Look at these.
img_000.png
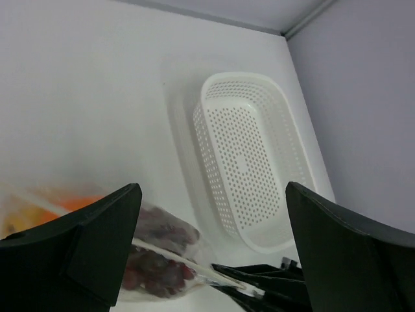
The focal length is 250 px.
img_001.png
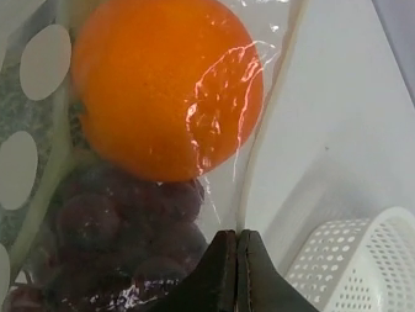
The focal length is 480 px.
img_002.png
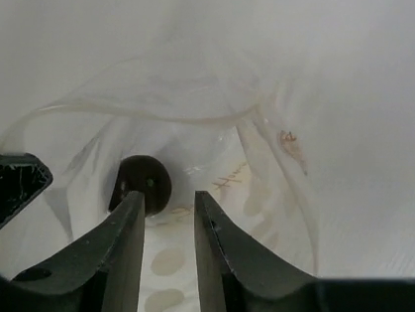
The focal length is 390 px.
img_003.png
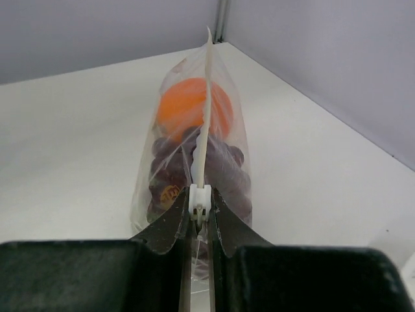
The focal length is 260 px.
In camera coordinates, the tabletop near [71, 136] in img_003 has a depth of 0.45 metres.
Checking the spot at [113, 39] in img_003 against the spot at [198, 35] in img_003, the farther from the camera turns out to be the spot at [198, 35] in img_003.
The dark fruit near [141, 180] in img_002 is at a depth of 0.37 metres.
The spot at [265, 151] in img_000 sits 0.62 metres from the camera.
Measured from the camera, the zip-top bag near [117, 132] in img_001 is 0.16 metres away.
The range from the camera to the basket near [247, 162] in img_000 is 0.58 metres.
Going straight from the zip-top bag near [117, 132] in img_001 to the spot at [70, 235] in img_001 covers 0.04 metres.
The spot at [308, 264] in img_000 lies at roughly 0.11 metres from the camera.
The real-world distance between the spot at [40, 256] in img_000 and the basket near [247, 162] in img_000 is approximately 0.53 metres.
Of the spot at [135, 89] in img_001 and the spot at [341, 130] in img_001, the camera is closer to the spot at [135, 89] in img_001.
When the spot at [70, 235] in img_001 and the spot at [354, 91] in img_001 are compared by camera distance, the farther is the spot at [354, 91] in img_001.
